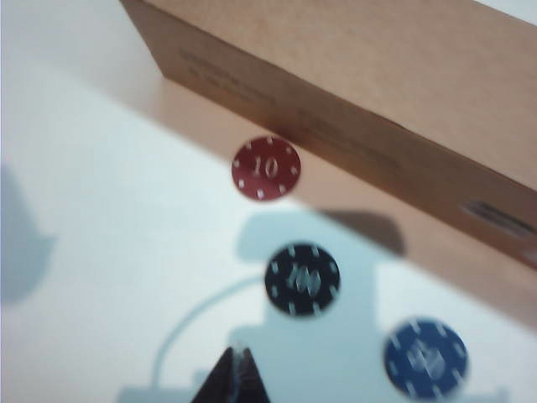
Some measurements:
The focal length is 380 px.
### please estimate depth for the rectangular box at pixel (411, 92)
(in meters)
The camera is 0.144 m from the rectangular box at pixel (411, 92).

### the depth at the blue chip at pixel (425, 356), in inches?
I'd say 7.2 in.

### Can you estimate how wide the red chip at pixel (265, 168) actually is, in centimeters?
My estimate is 3.8 cm.

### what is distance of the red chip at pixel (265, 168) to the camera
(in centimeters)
Approximately 21.1 cm.

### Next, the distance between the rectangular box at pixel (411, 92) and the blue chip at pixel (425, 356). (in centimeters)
The distance is about 12.4 cm.

